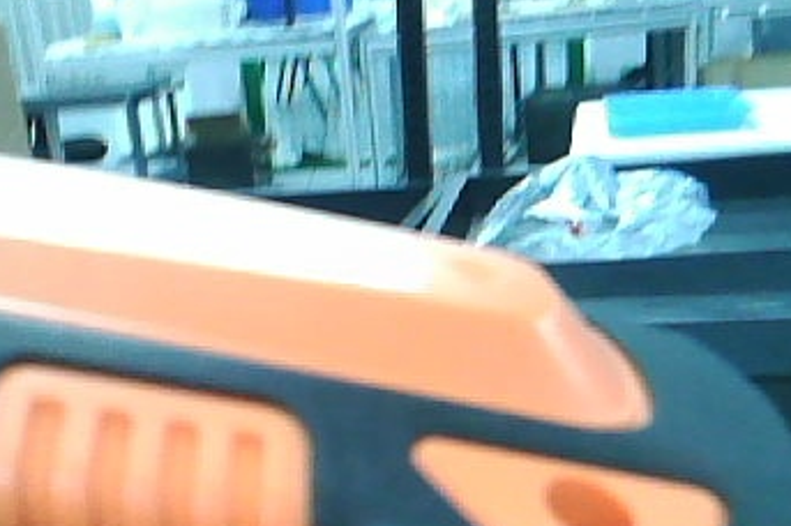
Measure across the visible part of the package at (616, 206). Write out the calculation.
Actual span ~ 29.4 cm
Endpoints: (491, 212), (710, 202)
Span in the image = sqrt((710 - 491)**2 + (212 - 202)**2) = 219 px
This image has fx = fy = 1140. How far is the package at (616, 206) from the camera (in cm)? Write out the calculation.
Depth = focal length * actual span / span in the image = 1140 * 29.4 / 219 = 153.0 cm
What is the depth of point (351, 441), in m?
0.071
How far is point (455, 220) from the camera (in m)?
1.628
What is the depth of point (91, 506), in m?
0.066
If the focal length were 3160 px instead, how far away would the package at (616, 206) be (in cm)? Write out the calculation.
Depth = focal length * actual span / span in the image = 3160 * 29.4 / 219 = 424.2 cm
